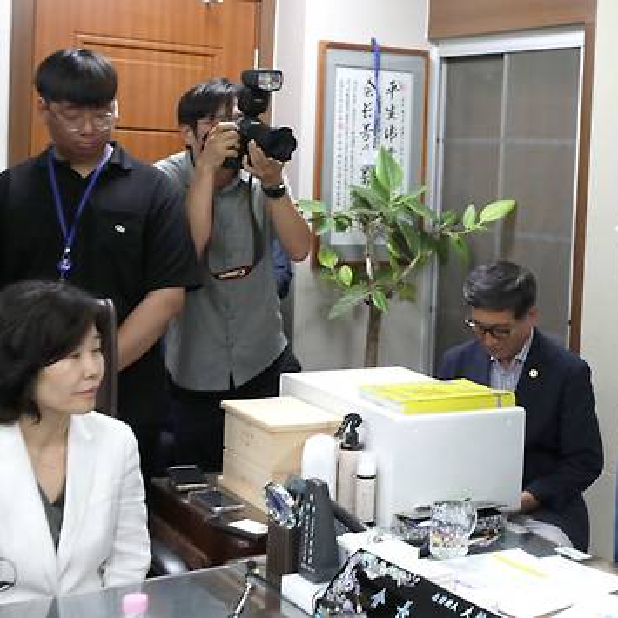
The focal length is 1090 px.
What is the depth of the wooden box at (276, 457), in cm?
208.2
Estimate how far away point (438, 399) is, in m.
2.020
